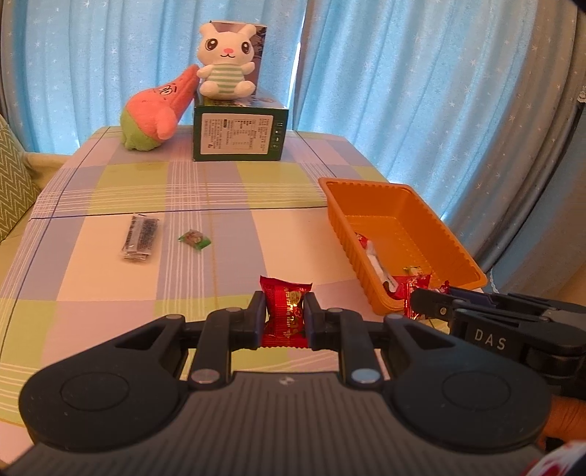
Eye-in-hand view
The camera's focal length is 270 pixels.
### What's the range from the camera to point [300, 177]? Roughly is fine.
0.59 m

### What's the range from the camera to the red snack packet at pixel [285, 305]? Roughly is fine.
0.14 m

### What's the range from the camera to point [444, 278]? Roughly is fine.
0.41 m

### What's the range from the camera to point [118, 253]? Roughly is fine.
0.34 m

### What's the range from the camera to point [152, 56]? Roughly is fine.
0.69 m

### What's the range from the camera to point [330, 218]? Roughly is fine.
0.47 m

